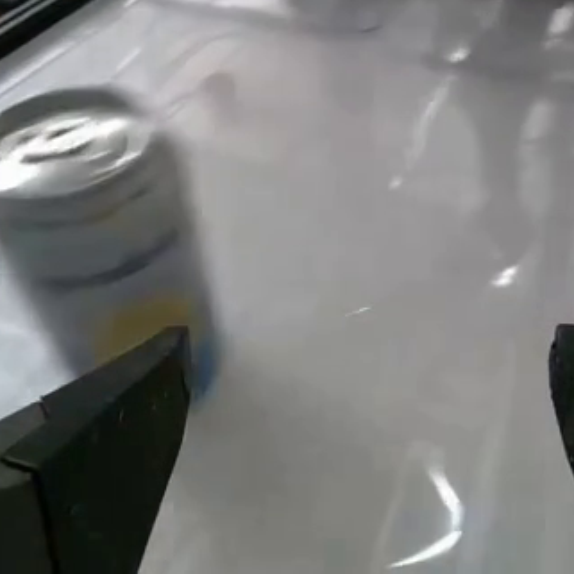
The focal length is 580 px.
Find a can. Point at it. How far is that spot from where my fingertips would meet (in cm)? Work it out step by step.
Where the fingertips would meet: at (374, 359), depth: about 11.0 cm
Can: at (75, 170), depth: about 16.5 cm
Forward = object depth - fingertip depth = 16.5 - 11.0 = 5.5 cm
Right of the fingertips: about -8.0 cm
Down from the fingertips: about -4.4 cm
Straight-line distance = sqrt(forward^2 + right^2 + down^2) = sqrt(5.5^2 + (-8.0)^2 + (-4.4)^2) = 10.7 cm
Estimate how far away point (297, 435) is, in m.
0.24
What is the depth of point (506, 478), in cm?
23.0
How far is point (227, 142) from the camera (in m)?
0.38
